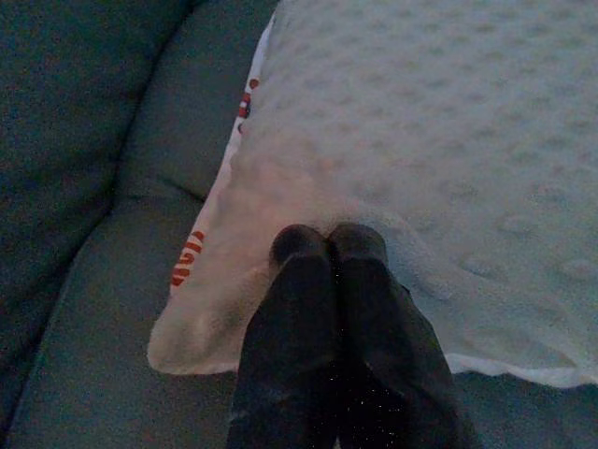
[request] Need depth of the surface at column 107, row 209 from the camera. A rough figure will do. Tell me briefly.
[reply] Approximately 212 mm.
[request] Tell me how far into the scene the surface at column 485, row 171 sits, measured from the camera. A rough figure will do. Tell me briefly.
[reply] Roughly 125 mm.
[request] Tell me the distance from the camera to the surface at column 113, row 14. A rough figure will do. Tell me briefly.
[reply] Somewhere near 237 mm.
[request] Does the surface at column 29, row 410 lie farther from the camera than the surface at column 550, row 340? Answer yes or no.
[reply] yes
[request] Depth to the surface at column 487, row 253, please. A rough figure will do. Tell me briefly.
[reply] Looks like 109 mm.
